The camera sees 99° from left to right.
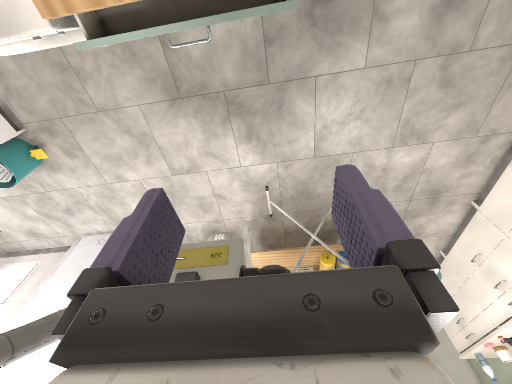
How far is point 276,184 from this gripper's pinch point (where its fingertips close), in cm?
183.1

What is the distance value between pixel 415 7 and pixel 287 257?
76.78 inches

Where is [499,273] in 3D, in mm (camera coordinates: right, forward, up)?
(2067, 1865, -692)

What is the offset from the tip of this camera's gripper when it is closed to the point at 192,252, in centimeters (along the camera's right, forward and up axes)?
(-20.1, 57.5, -18.8)

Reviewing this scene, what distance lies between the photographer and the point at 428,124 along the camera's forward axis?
5.251 feet

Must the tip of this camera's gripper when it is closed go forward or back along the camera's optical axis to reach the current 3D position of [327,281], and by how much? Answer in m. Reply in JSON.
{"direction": "back", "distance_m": 0.070}

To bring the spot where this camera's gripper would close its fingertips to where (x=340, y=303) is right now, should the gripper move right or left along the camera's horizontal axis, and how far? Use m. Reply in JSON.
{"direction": "right", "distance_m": 0.024}

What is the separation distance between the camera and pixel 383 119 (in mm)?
1577

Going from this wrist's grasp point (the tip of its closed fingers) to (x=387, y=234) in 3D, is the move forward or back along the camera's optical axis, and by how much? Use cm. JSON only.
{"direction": "back", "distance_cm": 5.4}

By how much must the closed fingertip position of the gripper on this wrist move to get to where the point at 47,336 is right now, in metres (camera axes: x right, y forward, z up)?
(-0.432, 0.327, -0.295)

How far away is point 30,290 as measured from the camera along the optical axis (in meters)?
2.13

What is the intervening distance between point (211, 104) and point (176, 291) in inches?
63.17

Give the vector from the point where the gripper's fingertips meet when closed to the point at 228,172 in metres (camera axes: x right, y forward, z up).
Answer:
(-0.232, 1.740, 0.172)

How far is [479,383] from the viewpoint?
107.28 inches

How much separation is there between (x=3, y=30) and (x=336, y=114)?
5.176 ft

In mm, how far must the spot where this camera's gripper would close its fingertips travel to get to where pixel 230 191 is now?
1886

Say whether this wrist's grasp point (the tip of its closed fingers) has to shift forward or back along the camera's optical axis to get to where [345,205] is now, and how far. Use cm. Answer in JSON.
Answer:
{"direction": "back", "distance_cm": 2.5}

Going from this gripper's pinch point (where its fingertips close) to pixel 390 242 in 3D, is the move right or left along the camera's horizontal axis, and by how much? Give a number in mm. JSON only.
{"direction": "right", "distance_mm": 48}

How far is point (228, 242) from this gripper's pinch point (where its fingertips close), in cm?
61.3

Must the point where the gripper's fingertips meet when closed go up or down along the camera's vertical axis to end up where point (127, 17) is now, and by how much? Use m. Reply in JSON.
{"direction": "up", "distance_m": 0.517}
